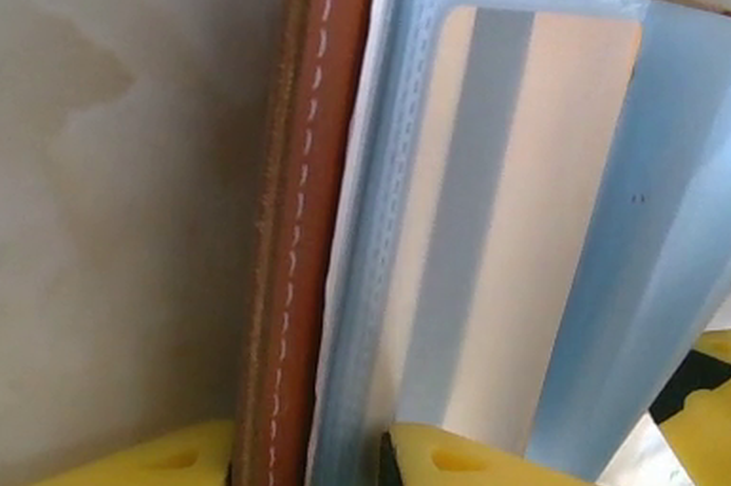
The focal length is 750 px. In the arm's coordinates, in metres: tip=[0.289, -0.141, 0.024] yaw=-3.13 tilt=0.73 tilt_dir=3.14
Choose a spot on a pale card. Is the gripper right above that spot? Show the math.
Pale card: pixel (523, 198)
Going straight down, the gripper lands at: (316, 457)
Error right in the picture ≈ 0.035 m
Error up in the picture ≈ 0.026 m
Picture right, in the arm's axes = (cos(yaw), sin(yaw)) = (cos(-3.13), sin(-3.13)) = (-1.000, -0.012)
Picture up, in the arm's axes = (-sin(yaw), cos(yaw)) = (0.012, -1.000)
Move = error right * picture right + error up * picture up = 0.035 * (-1.000, -0.012) + 0.026 * (0.012, -1.000) = (-0.035, -0.026) m
Target = tip + move = (0.289, -0.141) + (-0.035, -0.026) = (0.254, -0.167) m
Length of the move = sqrt((-0.035)^2 + (-0.026)^2) = 0.044 m
Lined up (within 0.02 m)? 0.044 >= 0.02, so no
